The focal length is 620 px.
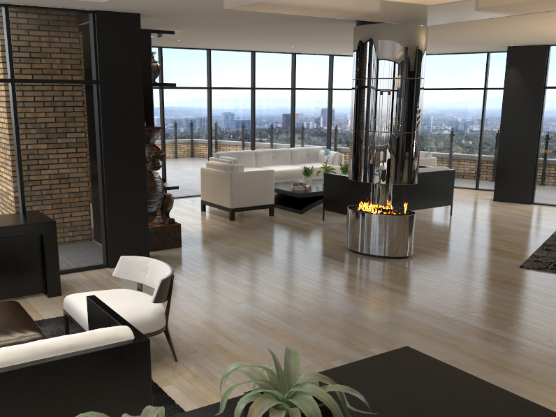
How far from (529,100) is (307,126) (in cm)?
433

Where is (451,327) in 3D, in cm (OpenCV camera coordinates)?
(145, 100, 518)

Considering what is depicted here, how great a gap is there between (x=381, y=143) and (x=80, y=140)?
3.35 metres

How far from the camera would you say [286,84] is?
41.9 feet

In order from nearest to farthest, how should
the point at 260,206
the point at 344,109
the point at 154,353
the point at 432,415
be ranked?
the point at 432,415 → the point at 154,353 → the point at 260,206 → the point at 344,109

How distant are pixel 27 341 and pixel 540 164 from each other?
32.3 ft

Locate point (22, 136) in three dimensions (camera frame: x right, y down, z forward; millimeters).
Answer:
(-2591, -728, 6186)

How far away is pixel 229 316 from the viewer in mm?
5373

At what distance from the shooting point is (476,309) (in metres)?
5.66

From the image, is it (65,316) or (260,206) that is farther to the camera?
(260,206)

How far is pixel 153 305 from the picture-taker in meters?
4.33

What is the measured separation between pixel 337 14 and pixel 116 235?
19.3ft

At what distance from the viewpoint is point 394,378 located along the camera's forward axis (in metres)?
1.82

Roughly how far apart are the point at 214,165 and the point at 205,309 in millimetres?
4677

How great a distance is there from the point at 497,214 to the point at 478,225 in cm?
104

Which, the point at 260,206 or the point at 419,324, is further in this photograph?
the point at 260,206

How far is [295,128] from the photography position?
13.1 m

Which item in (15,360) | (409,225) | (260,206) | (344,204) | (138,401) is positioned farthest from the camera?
(260,206)

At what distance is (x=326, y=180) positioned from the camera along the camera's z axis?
31.1 ft

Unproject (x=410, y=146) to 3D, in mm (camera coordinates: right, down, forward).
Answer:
(1501, -702, 7138)

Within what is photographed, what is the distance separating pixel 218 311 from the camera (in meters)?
5.47

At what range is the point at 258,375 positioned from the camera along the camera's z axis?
143 cm

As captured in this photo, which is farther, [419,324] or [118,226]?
[118,226]
